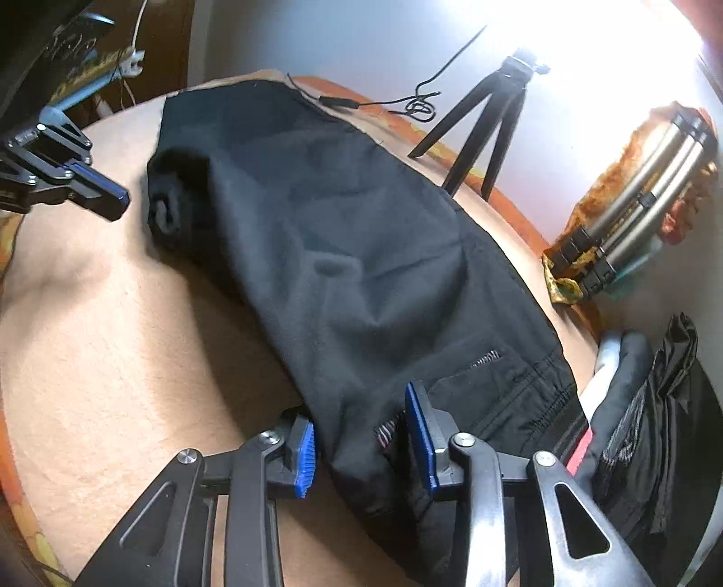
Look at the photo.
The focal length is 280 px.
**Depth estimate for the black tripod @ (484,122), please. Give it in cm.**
about 20.4 cm

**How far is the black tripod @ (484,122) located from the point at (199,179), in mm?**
about 247 mm

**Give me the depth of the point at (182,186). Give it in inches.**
about 5.3 in

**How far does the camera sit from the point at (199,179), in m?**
about 0.137 m

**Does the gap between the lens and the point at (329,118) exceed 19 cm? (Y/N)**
Y

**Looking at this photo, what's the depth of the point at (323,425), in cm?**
about 9.5 cm

